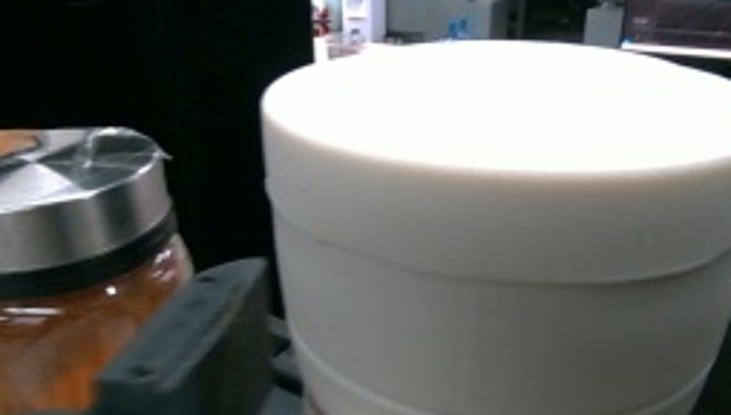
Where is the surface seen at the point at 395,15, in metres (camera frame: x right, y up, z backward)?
(0.224, 1.347, -4.541)

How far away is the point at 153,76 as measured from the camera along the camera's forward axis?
4.159 ft

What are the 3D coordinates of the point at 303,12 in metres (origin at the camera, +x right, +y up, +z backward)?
(-0.129, 0.414, -1.390)

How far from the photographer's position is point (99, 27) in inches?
51.80

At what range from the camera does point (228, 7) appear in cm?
130.0

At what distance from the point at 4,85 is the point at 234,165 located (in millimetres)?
439

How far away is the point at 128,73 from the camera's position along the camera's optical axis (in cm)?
131.8

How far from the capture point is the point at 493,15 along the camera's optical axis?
451.8 centimetres

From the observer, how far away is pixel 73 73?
1.321 m

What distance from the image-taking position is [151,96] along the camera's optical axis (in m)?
1.292

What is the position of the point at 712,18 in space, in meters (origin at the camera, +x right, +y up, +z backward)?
(0.903, 0.491, -1.597)

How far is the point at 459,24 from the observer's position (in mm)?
4497

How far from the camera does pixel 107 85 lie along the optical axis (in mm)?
1357

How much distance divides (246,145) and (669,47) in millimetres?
1139
